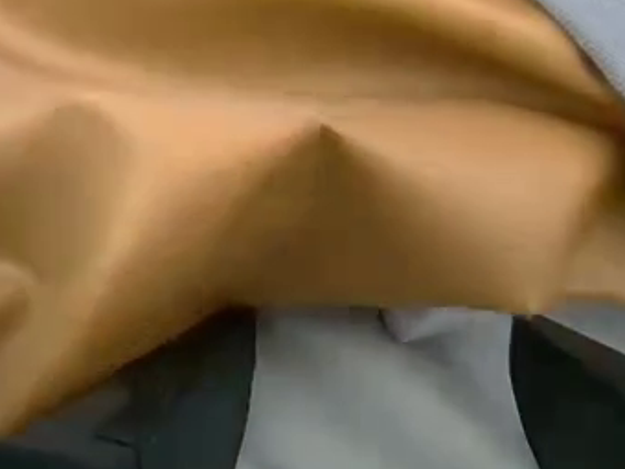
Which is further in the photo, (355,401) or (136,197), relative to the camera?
(355,401)

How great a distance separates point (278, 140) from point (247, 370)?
39 millimetres

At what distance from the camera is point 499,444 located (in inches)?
4.64

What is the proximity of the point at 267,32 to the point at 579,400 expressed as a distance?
0.226 ft

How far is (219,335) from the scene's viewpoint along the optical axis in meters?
0.09

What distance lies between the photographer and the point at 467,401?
0.12 metres

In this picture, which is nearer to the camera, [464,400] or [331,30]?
[331,30]

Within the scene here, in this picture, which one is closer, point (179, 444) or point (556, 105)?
point (179, 444)

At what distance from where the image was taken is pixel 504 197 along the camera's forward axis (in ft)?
0.28

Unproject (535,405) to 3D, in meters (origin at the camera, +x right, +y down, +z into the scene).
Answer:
(0.035, 0.027, 0.092)

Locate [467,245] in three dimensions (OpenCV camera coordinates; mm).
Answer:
(22, 2, 84)

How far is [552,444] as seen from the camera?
87 mm

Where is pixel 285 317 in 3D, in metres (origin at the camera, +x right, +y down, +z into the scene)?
(-0.005, 0.017, 0.121)

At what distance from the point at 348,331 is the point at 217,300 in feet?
0.13

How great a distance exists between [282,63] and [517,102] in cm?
3.8

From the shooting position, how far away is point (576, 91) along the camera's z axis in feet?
0.30

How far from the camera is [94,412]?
0.07 meters

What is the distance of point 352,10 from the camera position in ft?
0.29

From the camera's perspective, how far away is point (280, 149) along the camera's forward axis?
0.266 feet

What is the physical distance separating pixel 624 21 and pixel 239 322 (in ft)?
0.26

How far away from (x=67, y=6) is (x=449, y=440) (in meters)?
0.10
